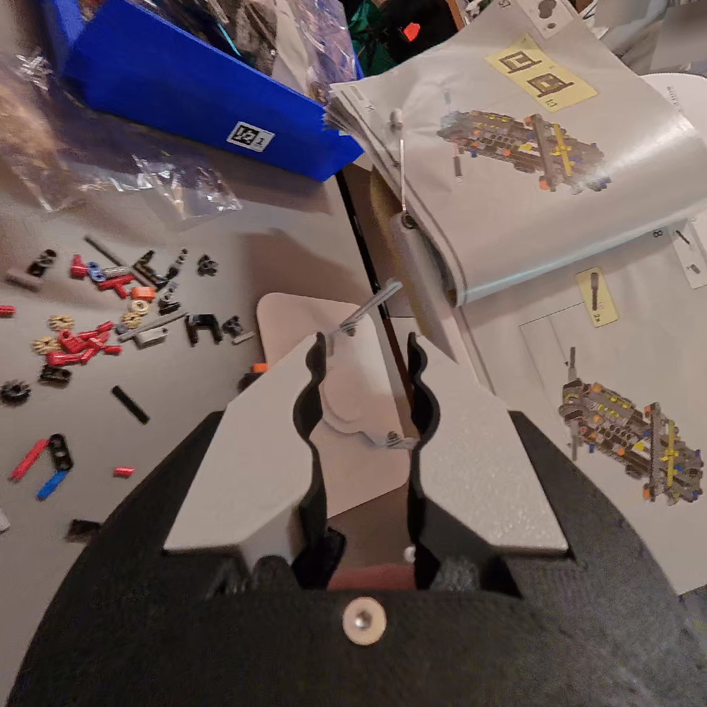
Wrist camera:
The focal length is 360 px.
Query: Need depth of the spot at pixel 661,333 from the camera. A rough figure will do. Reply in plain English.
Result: Around 25 cm.
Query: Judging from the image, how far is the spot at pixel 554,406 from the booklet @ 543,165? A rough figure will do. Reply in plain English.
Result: The distance is about 16 cm.
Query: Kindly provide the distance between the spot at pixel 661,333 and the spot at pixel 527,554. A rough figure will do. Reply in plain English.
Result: Around 27 cm, point to point.
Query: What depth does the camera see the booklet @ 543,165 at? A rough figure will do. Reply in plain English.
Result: 24 cm.
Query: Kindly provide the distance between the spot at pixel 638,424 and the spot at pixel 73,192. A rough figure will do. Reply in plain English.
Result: Somewhere around 44 cm.
